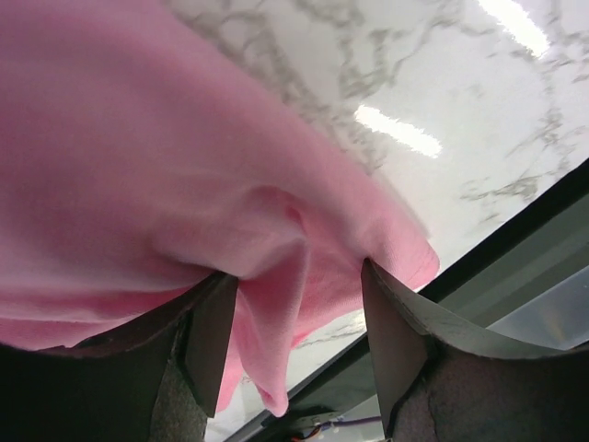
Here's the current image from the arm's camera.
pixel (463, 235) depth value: 192 mm.
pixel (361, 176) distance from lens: 126 mm.
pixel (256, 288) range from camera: 144 mm.
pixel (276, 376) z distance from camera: 183 mm.
